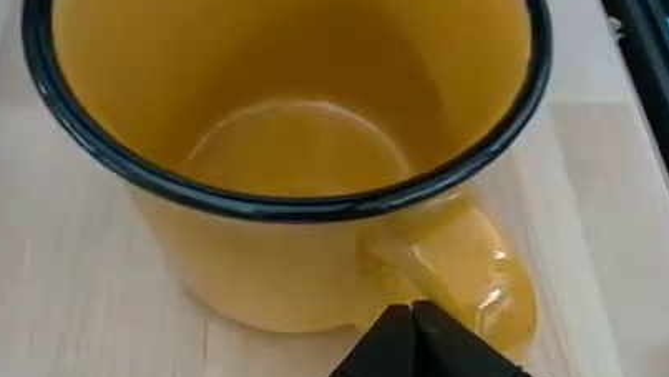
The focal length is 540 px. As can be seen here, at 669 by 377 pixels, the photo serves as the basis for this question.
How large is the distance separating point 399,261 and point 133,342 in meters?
0.106

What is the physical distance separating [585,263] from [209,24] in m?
0.162

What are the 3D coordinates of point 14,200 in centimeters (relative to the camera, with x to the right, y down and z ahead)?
(-11.9, 0.5, 20.5)

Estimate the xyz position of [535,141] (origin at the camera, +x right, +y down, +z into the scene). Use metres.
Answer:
(0.090, -0.021, 0.240)

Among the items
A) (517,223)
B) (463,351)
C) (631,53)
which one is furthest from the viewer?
(631,53)

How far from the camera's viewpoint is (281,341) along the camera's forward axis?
0.590 feet

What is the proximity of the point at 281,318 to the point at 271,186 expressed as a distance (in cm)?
5.0

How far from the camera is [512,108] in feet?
0.378

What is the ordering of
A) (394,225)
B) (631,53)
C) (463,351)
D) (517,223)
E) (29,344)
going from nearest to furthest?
(463,351), (394,225), (29,344), (517,223), (631,53)

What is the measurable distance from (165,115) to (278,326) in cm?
7.4

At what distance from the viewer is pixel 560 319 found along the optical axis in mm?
191

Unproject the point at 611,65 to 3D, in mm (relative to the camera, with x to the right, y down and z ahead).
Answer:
(137, -60, 263)

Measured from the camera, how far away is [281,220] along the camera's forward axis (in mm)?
99

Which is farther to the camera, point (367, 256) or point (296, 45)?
point (296, 45)

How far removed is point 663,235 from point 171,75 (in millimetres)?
199

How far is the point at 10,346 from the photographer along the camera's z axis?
0.173 metres

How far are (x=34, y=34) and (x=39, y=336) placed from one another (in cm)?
10.6

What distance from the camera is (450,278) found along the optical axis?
11.5 cm

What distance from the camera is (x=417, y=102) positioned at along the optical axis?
181 mm

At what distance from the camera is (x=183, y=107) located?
0.588ft

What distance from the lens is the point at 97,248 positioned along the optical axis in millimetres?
195

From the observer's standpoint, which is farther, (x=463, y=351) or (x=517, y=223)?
(x=517, y=223)
